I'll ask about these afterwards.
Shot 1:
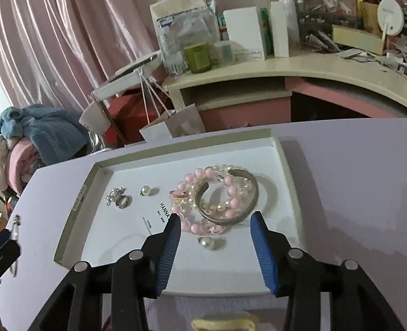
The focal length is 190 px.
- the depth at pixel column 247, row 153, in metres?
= 0.247
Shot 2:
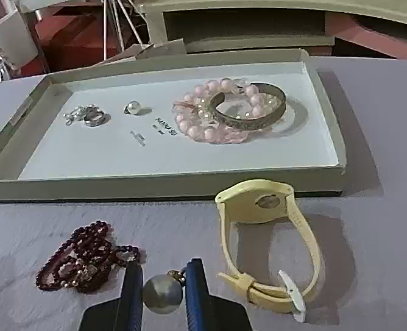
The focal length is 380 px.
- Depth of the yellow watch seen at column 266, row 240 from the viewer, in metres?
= 0.231
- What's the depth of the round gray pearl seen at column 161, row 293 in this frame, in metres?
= 0.115
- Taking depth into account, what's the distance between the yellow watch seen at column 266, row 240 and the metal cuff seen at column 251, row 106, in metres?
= 0.139
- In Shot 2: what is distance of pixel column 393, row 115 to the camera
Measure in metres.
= 0.317
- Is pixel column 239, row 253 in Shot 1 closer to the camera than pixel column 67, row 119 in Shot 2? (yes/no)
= yes
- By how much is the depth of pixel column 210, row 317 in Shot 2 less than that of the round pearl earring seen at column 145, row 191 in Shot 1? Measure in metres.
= 0.162
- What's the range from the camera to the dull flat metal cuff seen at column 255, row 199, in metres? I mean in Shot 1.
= 0.182
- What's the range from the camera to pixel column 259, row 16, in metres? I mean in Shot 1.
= 0.443
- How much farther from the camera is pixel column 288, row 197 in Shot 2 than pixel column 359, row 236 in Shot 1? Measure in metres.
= 0.084
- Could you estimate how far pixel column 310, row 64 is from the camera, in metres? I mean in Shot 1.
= 0.458
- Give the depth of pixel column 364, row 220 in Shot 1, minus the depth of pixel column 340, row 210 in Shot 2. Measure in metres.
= -0.105
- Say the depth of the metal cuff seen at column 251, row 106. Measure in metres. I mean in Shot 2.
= 0.330
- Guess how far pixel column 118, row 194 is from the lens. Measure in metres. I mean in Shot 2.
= 0.263
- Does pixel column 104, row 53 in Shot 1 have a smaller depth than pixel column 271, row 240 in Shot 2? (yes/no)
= no
